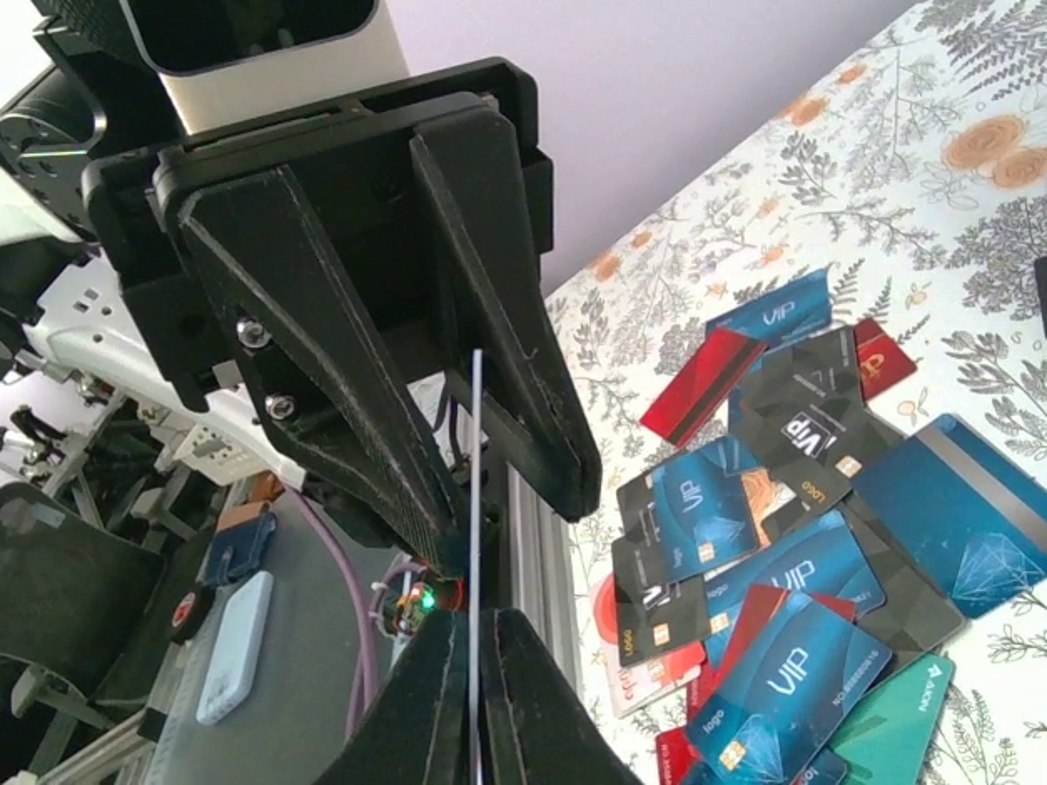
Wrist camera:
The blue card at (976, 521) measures 5.5 centimetres across.
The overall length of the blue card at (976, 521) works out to 8.2 centimetres.
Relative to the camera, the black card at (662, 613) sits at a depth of 38.0 centimetres.
